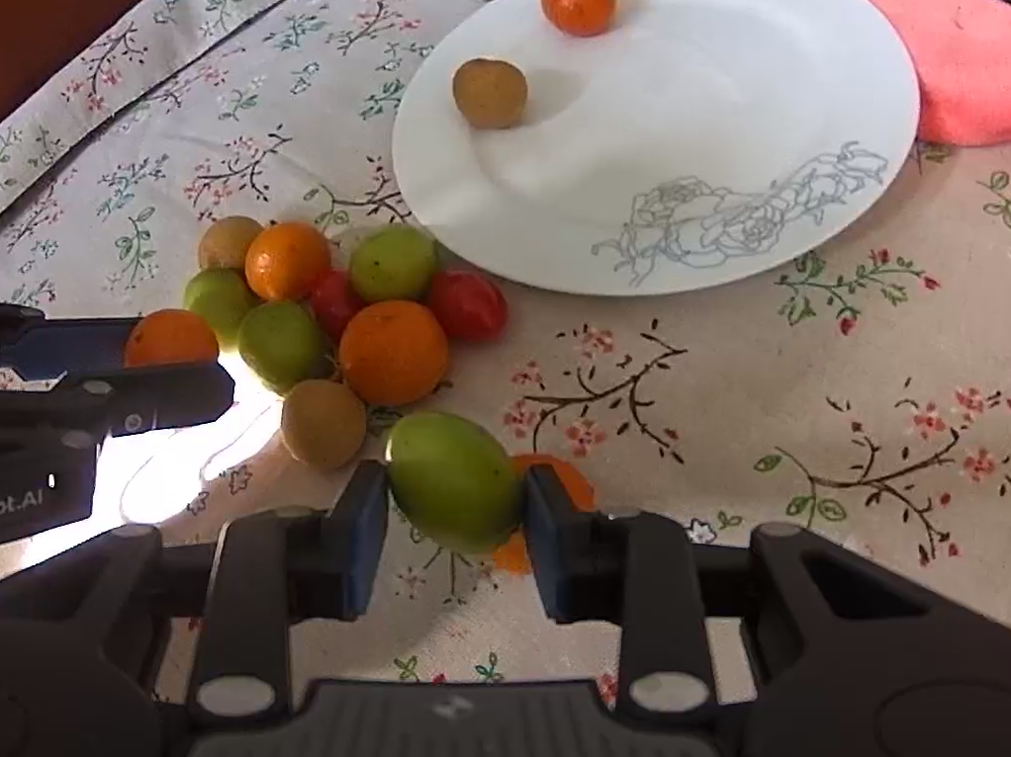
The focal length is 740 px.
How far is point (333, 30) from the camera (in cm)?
38.7
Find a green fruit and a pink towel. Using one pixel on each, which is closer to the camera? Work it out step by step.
Green fruit: pixel (452, 478), depth ≈ 13.8 cm
Pink towel: pixel (1002, 68), depth ≈ 19.6 cm
Compare the depths: 13.8 < 19.6
Closer to the camera: green fruit
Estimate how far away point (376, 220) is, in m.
0.285
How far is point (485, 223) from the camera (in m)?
0.253
